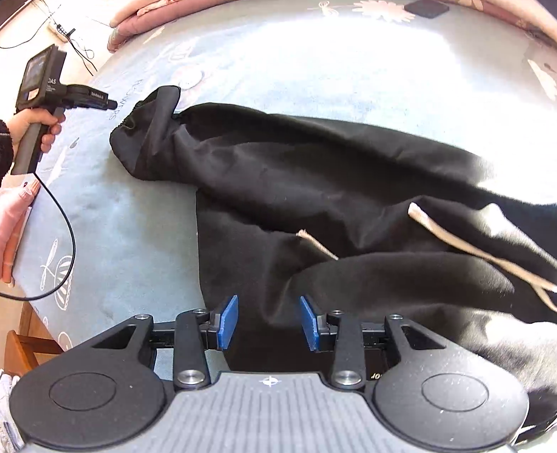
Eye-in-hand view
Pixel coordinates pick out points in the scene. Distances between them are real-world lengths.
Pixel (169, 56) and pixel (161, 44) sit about 6.4 inches from each other.
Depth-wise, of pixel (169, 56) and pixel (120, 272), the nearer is pixel (120, 272).
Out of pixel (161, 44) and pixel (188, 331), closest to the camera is pixel (188, 331).
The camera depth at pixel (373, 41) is 15.2 inches.
